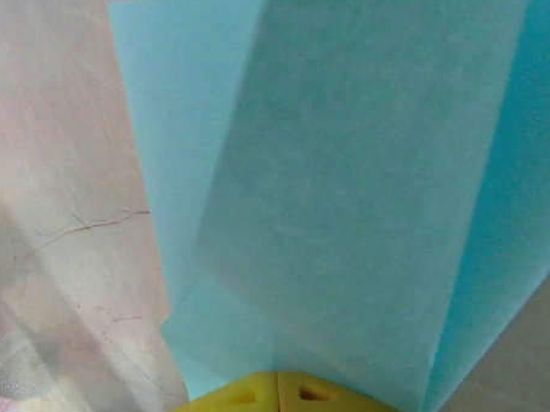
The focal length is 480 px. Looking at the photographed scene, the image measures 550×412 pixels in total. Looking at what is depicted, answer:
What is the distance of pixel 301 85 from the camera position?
65mm

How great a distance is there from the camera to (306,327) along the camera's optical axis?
0.082 meters

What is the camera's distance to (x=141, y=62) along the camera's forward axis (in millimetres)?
88

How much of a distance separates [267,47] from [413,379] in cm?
5.2

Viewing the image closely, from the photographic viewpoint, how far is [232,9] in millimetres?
69

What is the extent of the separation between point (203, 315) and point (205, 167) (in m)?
0.036

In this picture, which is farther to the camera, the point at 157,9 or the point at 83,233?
the point at 83,233

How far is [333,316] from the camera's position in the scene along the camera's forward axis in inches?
3.00

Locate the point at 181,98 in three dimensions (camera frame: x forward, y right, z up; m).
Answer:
(0.083, -0.016, 0.019)

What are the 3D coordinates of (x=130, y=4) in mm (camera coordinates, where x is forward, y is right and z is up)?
(85, -26, 36)

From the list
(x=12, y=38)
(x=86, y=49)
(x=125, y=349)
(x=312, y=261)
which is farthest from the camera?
(x=125, y=349)

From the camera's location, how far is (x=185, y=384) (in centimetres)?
12.2

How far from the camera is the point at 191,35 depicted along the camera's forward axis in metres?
0.077

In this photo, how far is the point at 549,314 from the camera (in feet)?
0.176

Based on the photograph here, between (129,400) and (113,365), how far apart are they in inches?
0.52

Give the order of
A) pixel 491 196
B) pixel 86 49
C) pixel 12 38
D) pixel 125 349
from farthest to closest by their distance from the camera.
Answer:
pixel 125 349 > pixel 12 38 > pixel 86 49 > pixel 491 196

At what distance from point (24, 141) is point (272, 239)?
0.314 feet

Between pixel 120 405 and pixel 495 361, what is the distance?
0.139m

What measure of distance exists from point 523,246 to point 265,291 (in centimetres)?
4.6

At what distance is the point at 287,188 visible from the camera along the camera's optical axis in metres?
0.073

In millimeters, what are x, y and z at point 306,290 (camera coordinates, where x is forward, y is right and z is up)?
(78, 5, -14)

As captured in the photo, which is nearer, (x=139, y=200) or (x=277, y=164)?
(x=277, y=164)

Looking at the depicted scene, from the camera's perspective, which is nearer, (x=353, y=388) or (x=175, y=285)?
(x=353, y=388)
